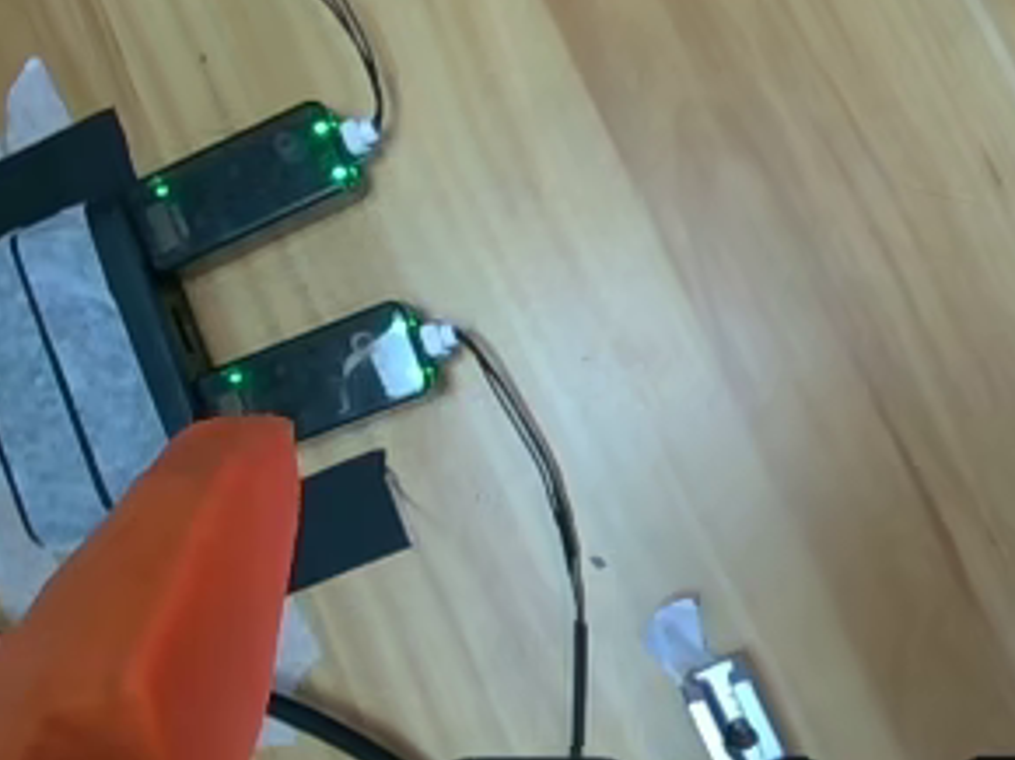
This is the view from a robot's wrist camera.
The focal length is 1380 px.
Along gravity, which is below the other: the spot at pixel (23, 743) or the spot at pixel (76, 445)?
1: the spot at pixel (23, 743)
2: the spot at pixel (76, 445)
2: the spot at pixel (76, 445)

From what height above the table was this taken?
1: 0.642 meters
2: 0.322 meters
2: 0.322 meters

